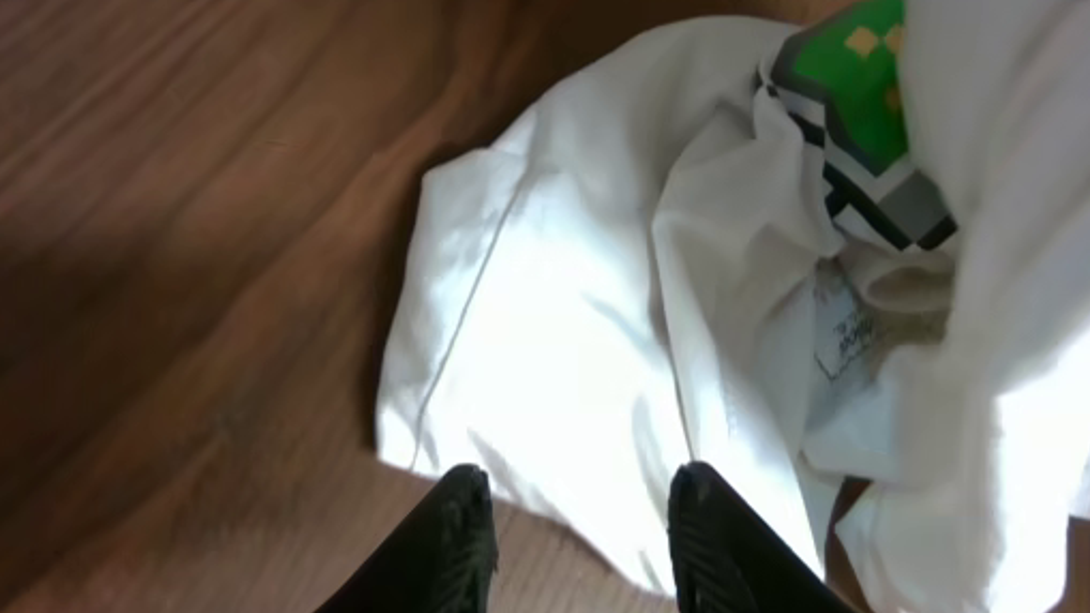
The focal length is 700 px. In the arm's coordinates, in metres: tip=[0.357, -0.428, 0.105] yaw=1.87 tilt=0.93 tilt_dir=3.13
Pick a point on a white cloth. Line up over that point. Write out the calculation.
White cloth: pixel (604, 344)
Where the gripper would land: (422, 522)
Offset right in the image ≈ 0.044 m
Offset up in the image ≈ 0.050 m
Image right, in the arm's axes = (cos(yaw), sin(yaw)) = (cos(1.87), sin(1.87)) = (-0.295, 0.956)
Image up, in the arm's axes = (-sin(yaw), cos(yaw)) = (-0.956, -0.295)
Move = offset right × image right + offset up × image up = 0.044 × (-0.295, 0.956) + 0.050 × (-0.956, -0.295) = (-0.061, 0.027) m
Target = tip + move = (0.357, -0.428) + (-0.061, 0.027) = (0.296, -0.401) m
Distance to move = √((-0.061)² + 0.027²) = 0.067 m
Already lined up (within 0.02 m)? 0.067 ≥ 0.02, so no
